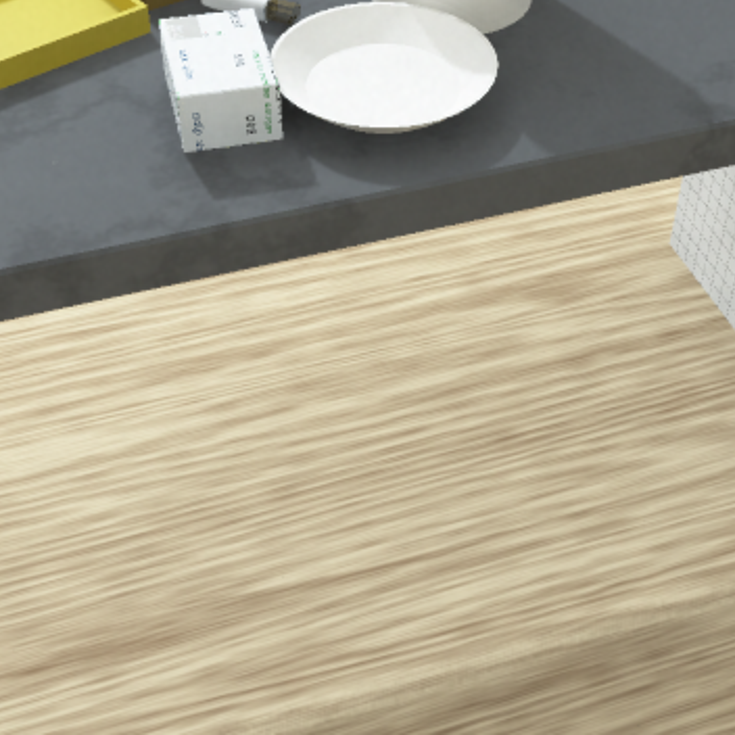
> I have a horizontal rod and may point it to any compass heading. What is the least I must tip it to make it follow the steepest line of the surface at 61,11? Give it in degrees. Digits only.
0
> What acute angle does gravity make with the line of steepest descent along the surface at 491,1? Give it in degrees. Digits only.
0
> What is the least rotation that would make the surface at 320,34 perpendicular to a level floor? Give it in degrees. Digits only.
48
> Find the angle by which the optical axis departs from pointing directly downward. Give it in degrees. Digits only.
45
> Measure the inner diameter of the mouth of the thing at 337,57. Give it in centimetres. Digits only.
11.0
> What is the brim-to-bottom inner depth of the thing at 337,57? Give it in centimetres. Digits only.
1.4
